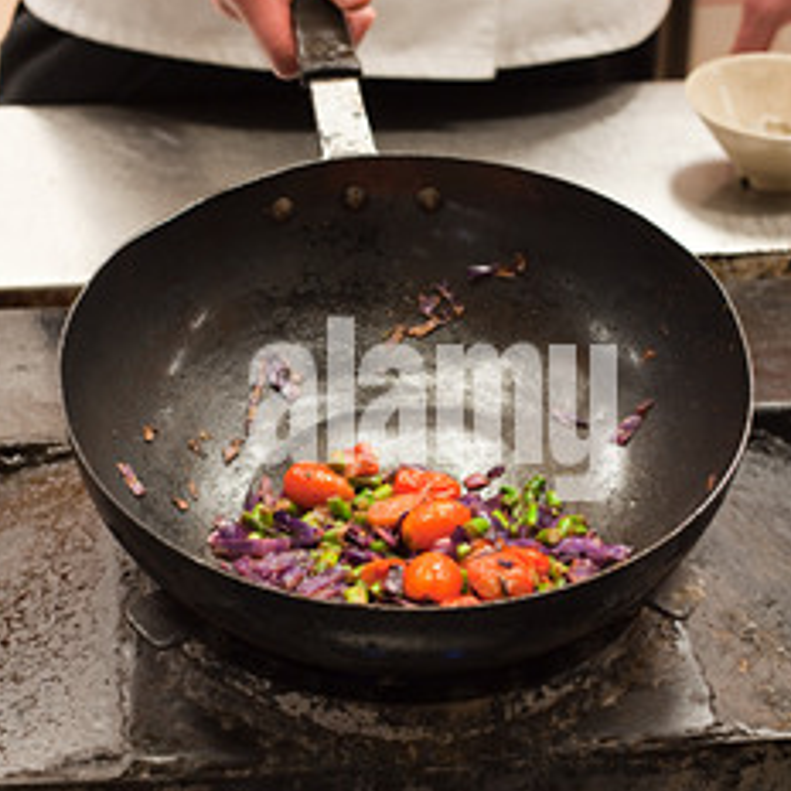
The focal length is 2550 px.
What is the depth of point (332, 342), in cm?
133.0
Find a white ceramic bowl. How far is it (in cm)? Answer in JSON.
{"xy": [779, 114], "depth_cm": 162.0}
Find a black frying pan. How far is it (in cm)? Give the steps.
Position in the image: (376, 277)
Edges: (63, 366), (744, 393)
Size in pixels = √((744 - 63)² + (393 - 366)²) = 682 px
Actual size ≈ 34.5 cm
Depth = focal length · actual size / size in pixels = 2550 · 34.5 / 682 = 129.0 cm
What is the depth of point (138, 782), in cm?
111.2
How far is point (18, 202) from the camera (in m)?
1.54
